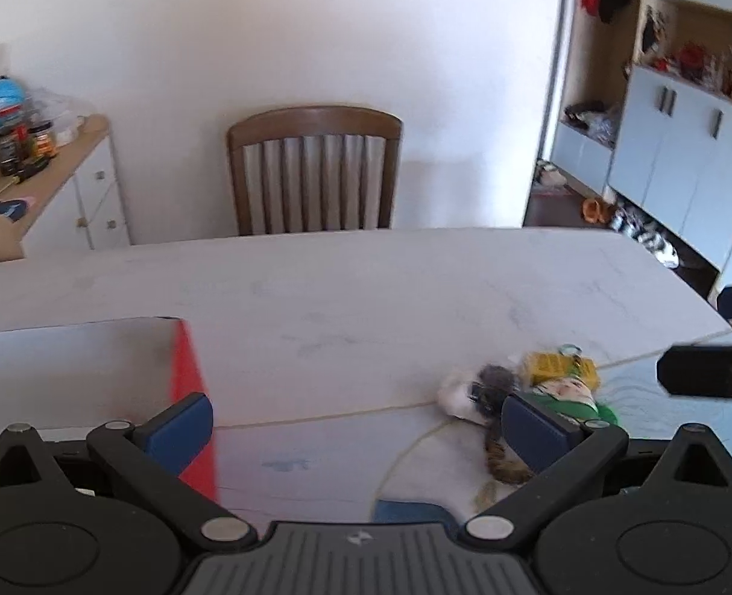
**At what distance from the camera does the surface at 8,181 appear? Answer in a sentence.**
From the lens, the surface at 8,181 is about 70.6 cm away.

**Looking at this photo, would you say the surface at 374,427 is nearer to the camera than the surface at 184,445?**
No.

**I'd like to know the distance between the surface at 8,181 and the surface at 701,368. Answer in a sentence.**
The surface at 701,368 lies at a distance from the surface at 8,181 of about 107.8 cm.

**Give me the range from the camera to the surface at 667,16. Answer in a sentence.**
From the lens, the surface at 667,16 is about 186.1 cm away.

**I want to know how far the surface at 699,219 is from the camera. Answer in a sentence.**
Looking through the camera, the surface at 699,219 is about 184.9 cm away.

